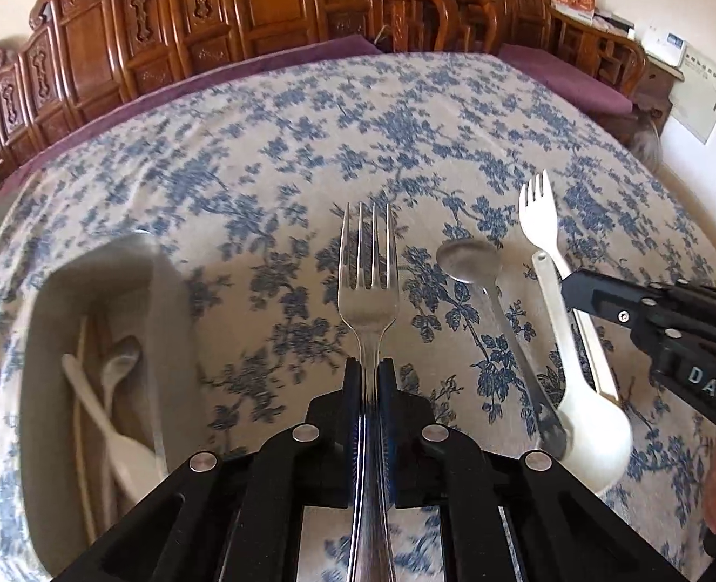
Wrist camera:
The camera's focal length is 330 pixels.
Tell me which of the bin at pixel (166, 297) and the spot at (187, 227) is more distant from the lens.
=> the spot at (187, 227)
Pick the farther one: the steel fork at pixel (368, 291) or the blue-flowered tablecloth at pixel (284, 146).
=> the blue-flowered tablecloth
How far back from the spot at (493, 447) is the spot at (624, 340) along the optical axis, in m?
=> 0.026 m
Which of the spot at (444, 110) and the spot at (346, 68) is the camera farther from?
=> the spot at (346, 68)
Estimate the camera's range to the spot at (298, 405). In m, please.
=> 0.172 m
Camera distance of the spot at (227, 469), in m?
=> 0.069 m
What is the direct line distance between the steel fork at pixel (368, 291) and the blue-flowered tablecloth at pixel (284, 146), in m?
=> 0.240 m
